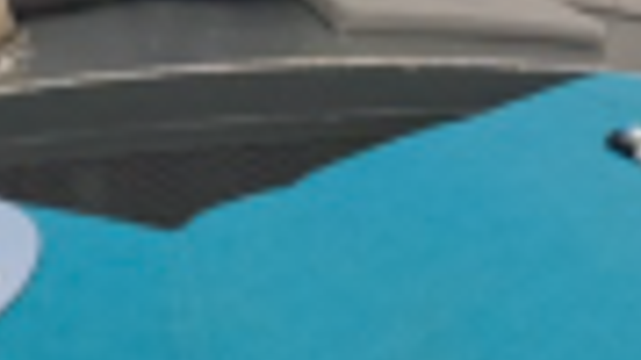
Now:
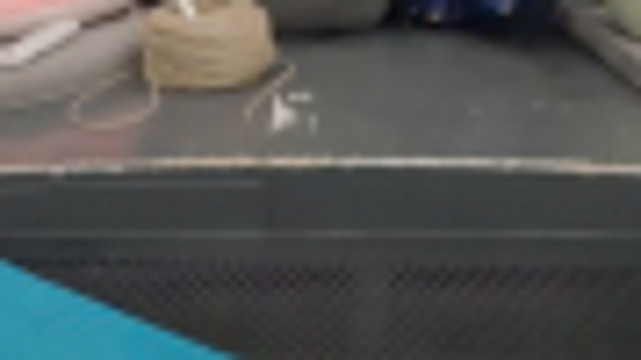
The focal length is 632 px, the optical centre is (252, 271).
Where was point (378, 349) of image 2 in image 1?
hidden
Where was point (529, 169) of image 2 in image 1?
[174, 73]
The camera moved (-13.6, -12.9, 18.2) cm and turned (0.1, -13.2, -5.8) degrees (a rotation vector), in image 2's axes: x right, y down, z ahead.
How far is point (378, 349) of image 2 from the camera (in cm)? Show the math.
Match in image 1: hidden, so can't triangulate
Depth ≈ 56.2 cm
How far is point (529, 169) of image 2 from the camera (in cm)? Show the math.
Match in image 1: (174, 73)
Lens distortion: too large to triangulate
Depth ≈ 47.4 cm
